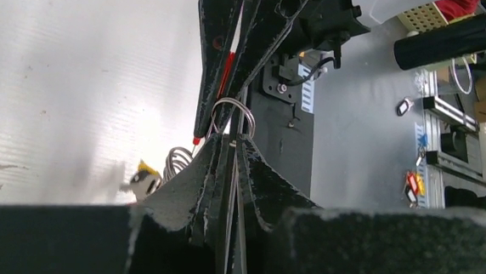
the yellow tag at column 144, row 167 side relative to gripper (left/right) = left
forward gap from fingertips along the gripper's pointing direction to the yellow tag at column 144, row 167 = 107 mm
